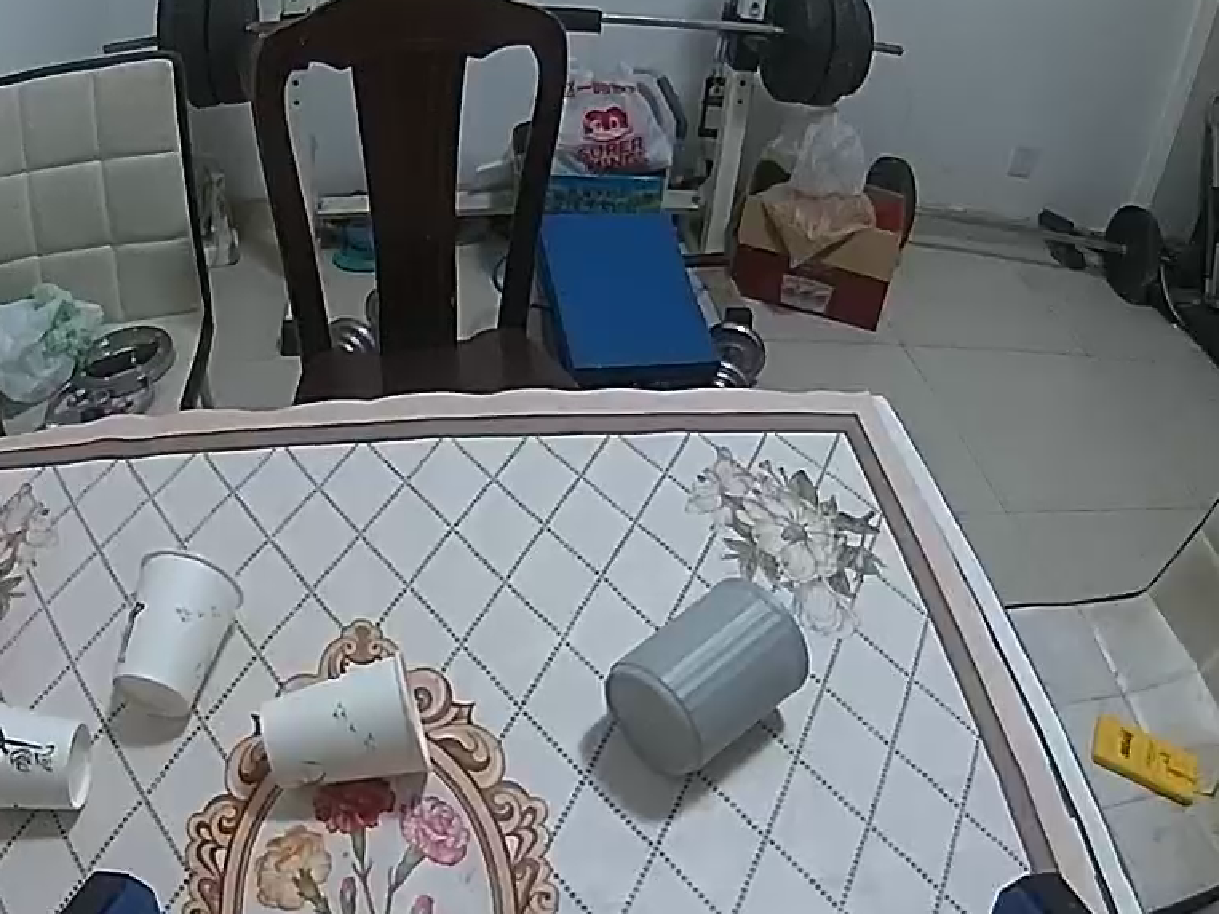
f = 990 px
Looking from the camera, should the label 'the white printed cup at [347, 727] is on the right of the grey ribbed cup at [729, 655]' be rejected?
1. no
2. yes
2.
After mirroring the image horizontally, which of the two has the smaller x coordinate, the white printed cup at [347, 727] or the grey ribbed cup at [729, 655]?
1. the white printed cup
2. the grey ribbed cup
2.
